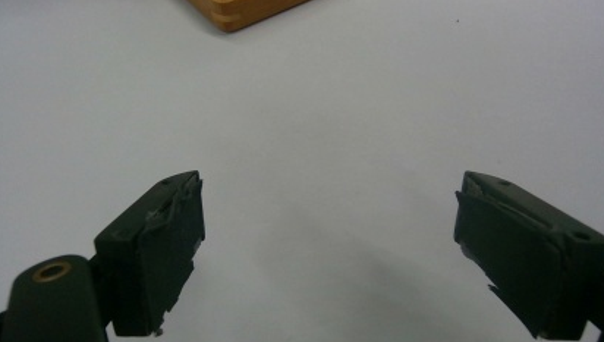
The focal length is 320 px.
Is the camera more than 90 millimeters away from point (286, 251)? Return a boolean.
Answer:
True
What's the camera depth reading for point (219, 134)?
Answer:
Around 162 millimeters.
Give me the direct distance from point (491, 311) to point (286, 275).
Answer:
Around 81 millimeters.
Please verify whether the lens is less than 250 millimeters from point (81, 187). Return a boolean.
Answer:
True
